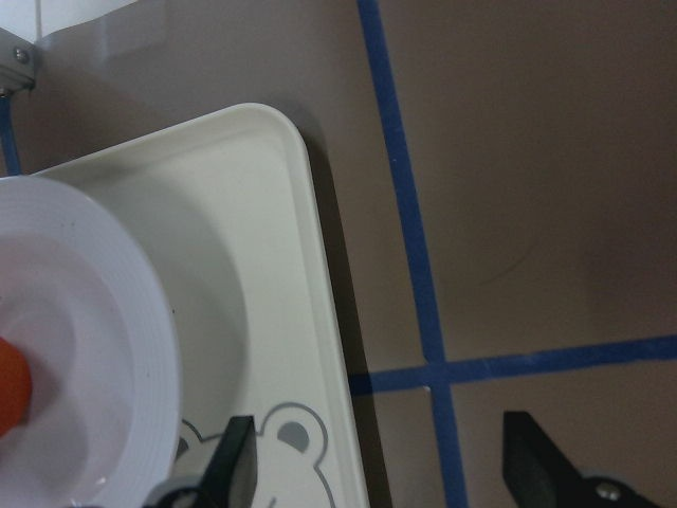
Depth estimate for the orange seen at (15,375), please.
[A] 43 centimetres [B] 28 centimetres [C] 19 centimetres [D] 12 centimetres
B
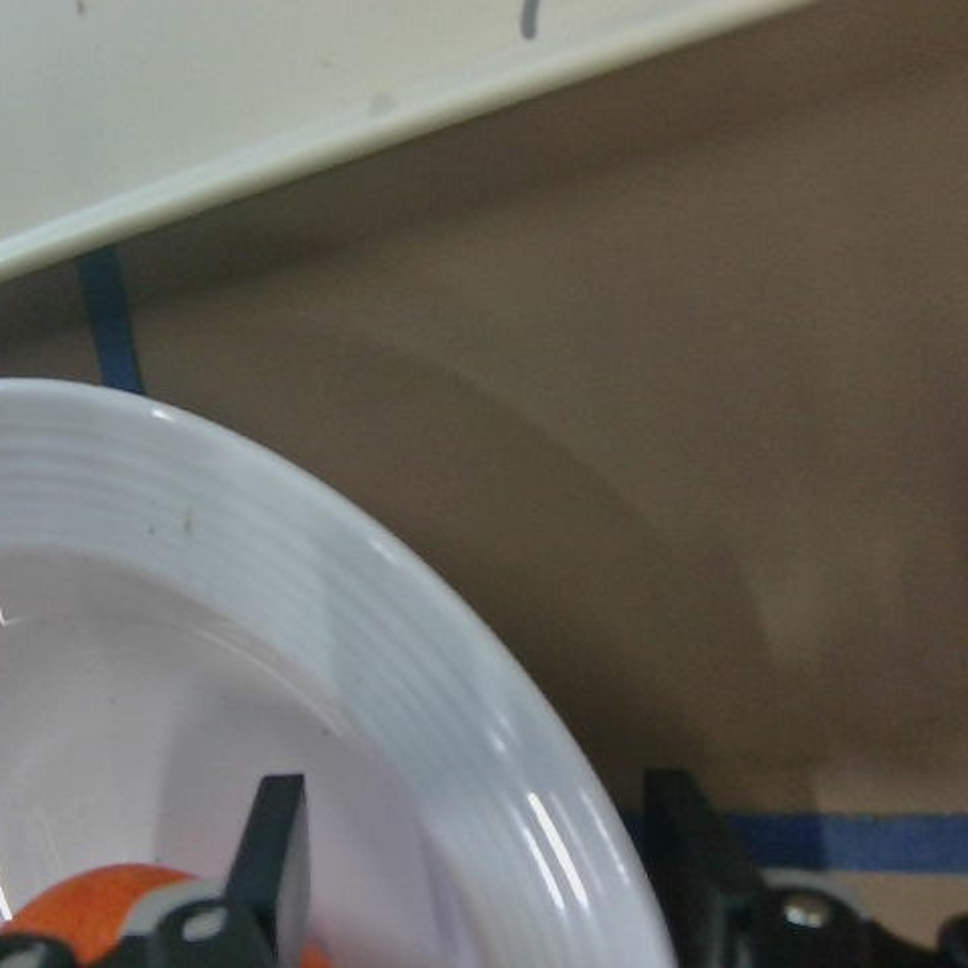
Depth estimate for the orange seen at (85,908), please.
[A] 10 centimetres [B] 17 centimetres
B
